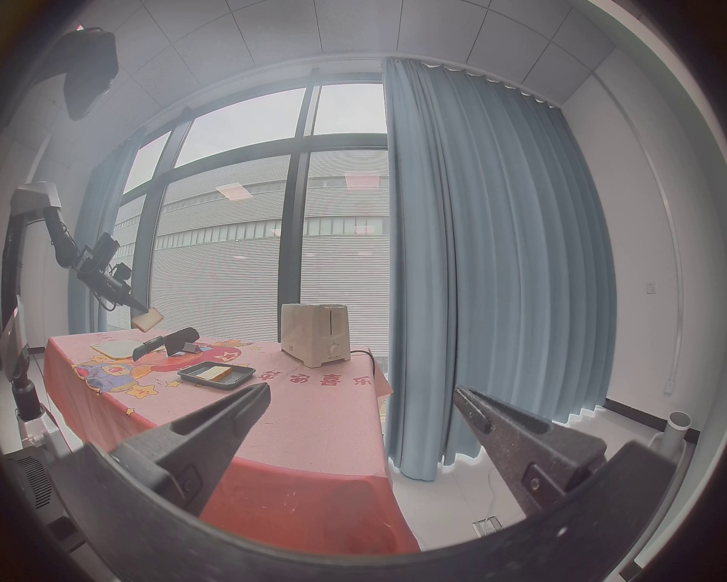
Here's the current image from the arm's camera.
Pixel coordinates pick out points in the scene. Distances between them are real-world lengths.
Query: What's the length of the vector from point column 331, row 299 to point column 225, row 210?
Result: Roughly 0.963 m.
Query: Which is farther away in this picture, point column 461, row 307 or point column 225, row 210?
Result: I think point column 225, row 210.
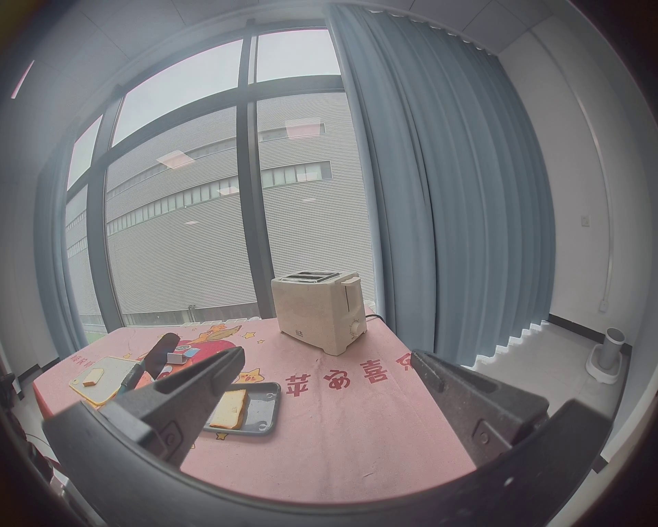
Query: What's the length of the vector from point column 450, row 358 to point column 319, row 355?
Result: Roughly 1.020 m.
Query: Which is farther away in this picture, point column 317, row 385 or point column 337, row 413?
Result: I think point column 317, row 385.
